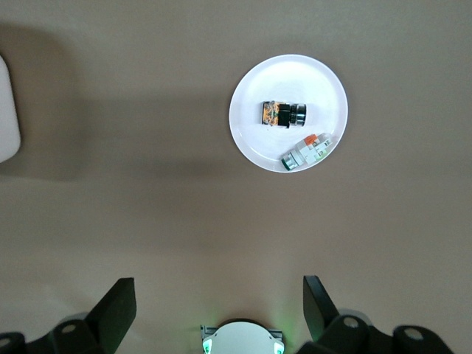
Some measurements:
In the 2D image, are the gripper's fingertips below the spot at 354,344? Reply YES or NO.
NO
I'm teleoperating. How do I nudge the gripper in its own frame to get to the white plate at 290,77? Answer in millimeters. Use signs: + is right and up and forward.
[95, 180, 293]
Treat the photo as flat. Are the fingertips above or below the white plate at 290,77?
below
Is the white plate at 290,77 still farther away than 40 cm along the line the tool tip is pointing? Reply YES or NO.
NO
